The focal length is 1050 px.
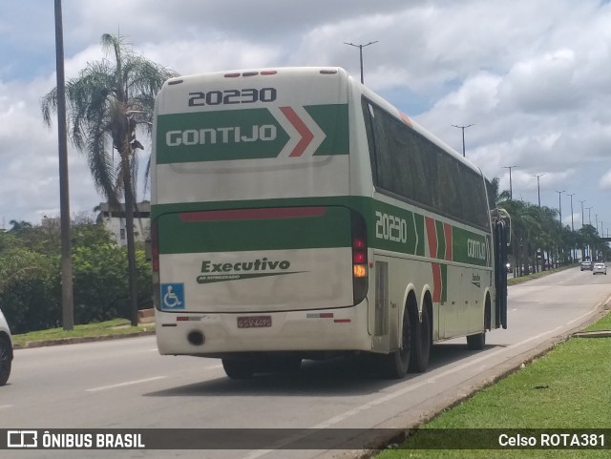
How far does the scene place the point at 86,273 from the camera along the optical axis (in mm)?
45812

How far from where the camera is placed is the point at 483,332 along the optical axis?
21750mm

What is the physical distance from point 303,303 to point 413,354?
3398mm

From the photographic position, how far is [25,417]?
36.5ft

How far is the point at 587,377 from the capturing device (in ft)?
42.5

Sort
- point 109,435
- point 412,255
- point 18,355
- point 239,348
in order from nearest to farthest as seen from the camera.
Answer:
point 109,435
point 239,348
point 412,255
point 18,355

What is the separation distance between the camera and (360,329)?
12734 millimetres

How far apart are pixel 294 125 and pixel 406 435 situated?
5139 mm

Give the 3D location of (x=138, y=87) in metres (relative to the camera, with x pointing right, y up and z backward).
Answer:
(-5.71, 4.88, -35.97)

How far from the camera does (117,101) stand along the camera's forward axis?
116ft

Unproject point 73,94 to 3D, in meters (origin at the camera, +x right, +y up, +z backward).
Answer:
(-7.80, 4.54, -35.34)

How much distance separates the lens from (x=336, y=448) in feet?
28.2

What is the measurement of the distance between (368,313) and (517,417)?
11.4 feet

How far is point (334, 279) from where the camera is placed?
12.8 metres

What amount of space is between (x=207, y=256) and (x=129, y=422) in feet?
9.96

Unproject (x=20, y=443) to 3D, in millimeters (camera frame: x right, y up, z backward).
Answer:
(-2530, -1899, -9312)

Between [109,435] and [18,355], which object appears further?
[18,355]

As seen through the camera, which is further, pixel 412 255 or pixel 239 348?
pixel 412 255

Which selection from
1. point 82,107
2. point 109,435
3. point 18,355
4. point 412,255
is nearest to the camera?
point 109,435

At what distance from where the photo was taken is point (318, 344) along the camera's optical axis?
1277 cm

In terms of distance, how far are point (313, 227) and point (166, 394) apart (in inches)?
112

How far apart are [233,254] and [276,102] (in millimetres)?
1970

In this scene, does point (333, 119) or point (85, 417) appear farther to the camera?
point (333, 119)
